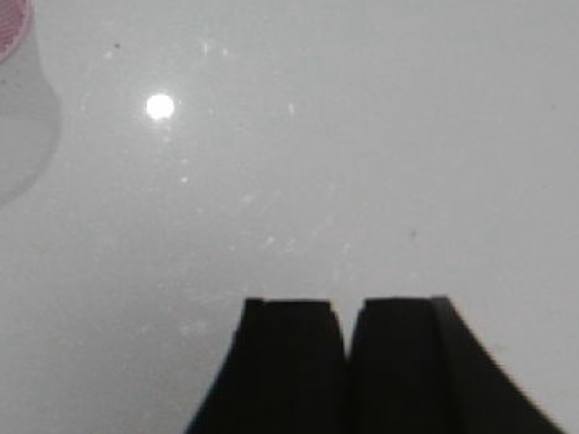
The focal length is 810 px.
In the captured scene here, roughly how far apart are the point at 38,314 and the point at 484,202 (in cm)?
20.9

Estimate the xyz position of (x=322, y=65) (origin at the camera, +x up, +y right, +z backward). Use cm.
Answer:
(8.0, 1.7, -42.1)

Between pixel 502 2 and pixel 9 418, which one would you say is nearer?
pixel 9 418

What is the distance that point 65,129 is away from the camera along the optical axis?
0.41 m

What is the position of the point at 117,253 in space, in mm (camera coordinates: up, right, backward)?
(-16, -78, -379)

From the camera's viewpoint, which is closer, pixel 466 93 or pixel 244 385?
pixel 244 385

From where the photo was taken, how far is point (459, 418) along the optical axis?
8.8 cm

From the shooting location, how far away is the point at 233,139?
40.3 cm

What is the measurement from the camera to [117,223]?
0.39 m

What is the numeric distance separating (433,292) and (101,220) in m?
0.16

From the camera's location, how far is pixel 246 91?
41.4 centimetres

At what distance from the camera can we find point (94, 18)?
1.423ft

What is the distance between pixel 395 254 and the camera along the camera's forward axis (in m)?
0.38

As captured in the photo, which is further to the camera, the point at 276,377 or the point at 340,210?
the point at 340,210

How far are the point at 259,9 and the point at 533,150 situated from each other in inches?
6.46

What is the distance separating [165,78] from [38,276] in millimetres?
116

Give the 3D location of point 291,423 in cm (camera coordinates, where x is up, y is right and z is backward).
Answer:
(-2.2, 0.0, -8.9)

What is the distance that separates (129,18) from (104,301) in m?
0.16

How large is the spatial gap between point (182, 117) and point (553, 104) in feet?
0.62

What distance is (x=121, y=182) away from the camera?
0.39 m

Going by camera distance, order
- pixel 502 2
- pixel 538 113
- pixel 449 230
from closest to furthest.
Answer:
pixel 449 230
pixel 538 113
pixel 502 2

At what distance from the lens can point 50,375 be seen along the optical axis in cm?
35.8

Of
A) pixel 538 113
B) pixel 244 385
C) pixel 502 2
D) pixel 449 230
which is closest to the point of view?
pixel 244 385
